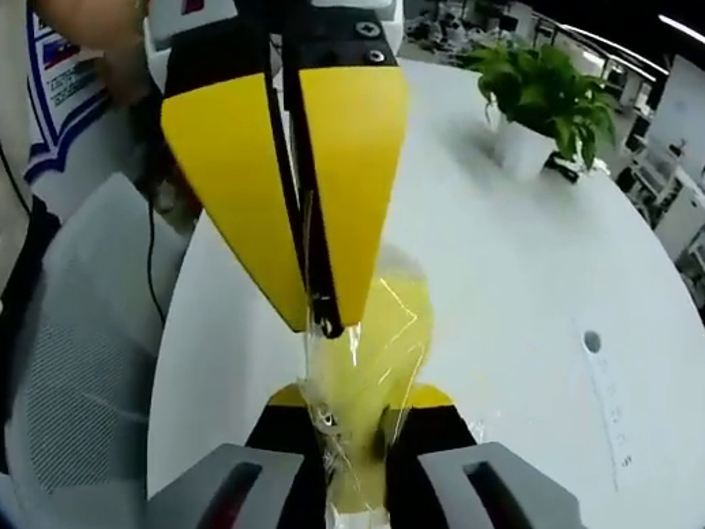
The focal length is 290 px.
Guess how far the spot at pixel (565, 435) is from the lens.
around 9.2 inches
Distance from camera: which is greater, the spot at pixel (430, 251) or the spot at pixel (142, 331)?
the spot at pixel (430, 251)
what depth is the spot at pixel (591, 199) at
around 22.1 inches
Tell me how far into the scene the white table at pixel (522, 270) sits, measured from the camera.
around 15.6 inches
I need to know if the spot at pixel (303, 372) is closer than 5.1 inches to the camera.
nope
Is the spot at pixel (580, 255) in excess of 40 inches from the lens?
nope
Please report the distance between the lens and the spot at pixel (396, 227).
around 17.3 inches
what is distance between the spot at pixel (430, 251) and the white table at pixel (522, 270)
around 6.2 inches
